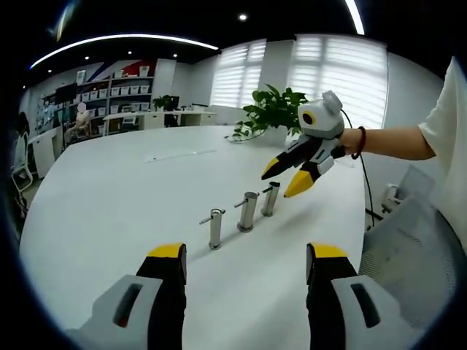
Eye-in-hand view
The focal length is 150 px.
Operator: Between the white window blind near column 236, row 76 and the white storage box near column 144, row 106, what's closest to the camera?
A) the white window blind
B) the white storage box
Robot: A)
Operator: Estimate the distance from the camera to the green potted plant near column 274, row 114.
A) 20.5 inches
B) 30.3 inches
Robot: B)
